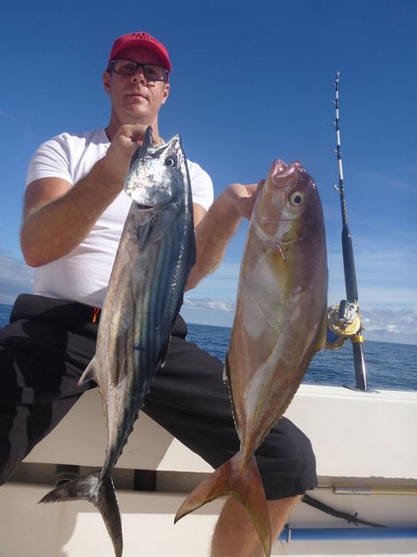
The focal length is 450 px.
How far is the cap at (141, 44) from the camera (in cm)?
122.8
